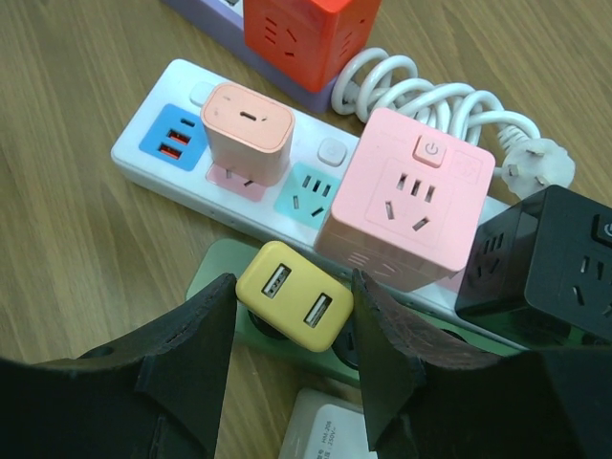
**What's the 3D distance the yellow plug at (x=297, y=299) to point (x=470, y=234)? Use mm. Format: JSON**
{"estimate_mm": 76}

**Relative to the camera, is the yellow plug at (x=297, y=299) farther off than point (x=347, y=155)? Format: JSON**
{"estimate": false}

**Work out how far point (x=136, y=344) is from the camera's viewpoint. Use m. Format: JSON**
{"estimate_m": 0.080}

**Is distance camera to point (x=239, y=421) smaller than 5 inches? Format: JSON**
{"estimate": false}

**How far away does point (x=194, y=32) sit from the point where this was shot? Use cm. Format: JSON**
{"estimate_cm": 27.3}

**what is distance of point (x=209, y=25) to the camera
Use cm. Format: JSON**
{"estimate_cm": 26.2}

